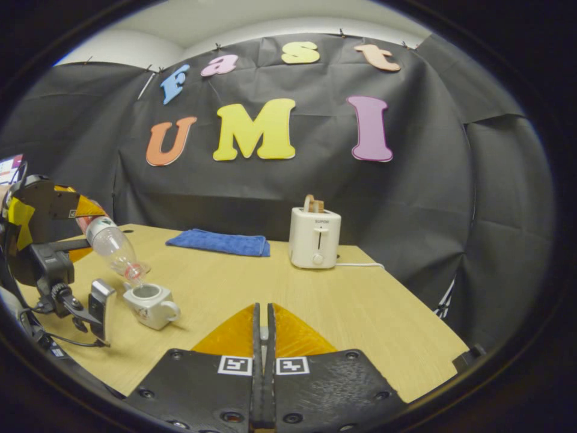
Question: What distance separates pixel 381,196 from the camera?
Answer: 0.640 meters.

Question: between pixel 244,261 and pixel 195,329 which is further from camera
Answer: Pixel 244,261.

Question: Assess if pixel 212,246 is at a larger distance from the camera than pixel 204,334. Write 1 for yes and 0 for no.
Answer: 1

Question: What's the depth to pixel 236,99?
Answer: 0.712 meters.

